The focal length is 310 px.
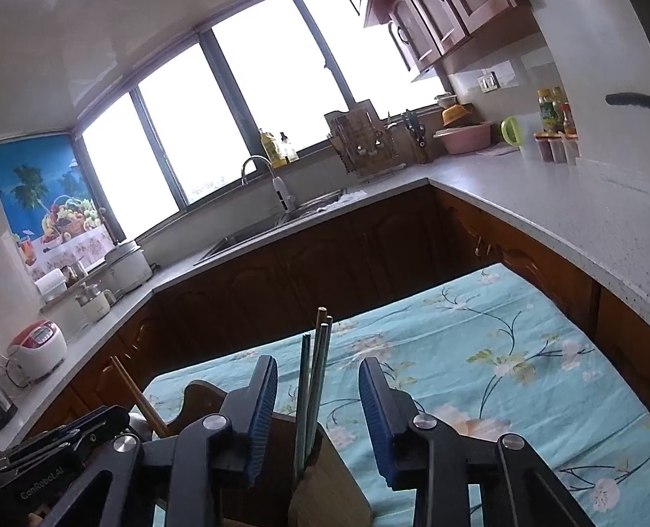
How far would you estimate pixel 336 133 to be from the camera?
146.6 centimetres

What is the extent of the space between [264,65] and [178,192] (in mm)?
1074

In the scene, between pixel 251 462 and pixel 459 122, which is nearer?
pixel 251 462

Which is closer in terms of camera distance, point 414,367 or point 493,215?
point 414,367

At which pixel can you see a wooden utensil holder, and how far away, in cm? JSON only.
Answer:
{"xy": [327, 506], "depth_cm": 14.1}

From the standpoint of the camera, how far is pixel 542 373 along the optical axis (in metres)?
0.257

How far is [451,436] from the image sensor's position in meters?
0.065

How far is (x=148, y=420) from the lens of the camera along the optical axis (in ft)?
0.650

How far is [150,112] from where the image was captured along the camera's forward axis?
5.847 ft

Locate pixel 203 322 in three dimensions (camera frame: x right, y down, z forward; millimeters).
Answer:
(-626, 300, 1463)

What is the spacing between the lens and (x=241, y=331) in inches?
57.92

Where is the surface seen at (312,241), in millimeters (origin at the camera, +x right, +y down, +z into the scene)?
(-51, -93, 1289)

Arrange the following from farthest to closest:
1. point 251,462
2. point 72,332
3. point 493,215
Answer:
1. point 72,332
2. point 493,215
3. point 251,462

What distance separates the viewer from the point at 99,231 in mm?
1904

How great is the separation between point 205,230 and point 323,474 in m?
1.973

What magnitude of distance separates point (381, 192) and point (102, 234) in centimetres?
209.4

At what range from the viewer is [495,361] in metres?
0.311

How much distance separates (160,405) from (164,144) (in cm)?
198.8
